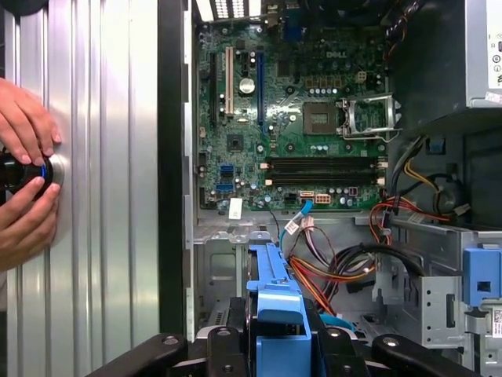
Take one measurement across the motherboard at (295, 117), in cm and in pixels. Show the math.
Real span ≈ 22.3 cm
Endpoints: (295, 208), (296, 34)
Span in pixels = √((296 - 295)² + (208 - 34)²) = 174 px
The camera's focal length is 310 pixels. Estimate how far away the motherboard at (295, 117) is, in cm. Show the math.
Depth = focal length × real span / span in pixels = 310 × 22.3 / 174 = 39.7 cm
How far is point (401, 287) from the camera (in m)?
0.363
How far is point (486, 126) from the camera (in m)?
0.343
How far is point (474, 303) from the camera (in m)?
0.251
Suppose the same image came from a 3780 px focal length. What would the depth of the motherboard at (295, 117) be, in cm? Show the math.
Depth = focal length × real span / span in pixels = 3780 × 22.3 / 174 = 484.4 cm
